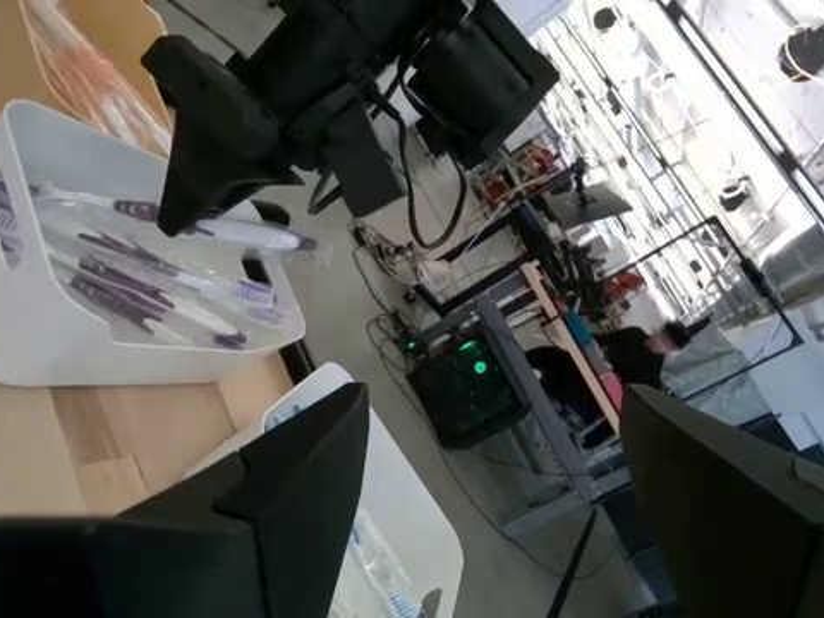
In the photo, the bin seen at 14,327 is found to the left of the gripper.
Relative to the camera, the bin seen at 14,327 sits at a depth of 26.6 cm.
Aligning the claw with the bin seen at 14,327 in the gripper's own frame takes 21.6 cm left and 4.5 cm down.
